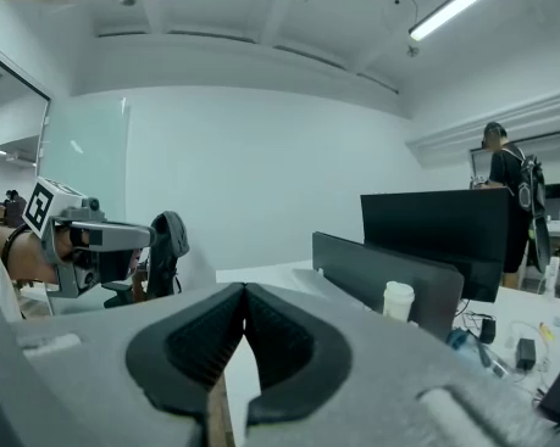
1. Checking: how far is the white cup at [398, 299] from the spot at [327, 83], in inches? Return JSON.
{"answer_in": 119.4}
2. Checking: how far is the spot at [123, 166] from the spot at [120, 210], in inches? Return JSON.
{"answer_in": 17.9}
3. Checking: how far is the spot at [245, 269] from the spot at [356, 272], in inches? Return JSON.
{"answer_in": 29.2}
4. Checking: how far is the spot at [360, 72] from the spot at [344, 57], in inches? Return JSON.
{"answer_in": 15.6}
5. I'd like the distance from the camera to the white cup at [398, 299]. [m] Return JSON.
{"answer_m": 0.506}
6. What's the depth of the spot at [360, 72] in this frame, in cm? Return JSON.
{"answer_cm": 258.1}
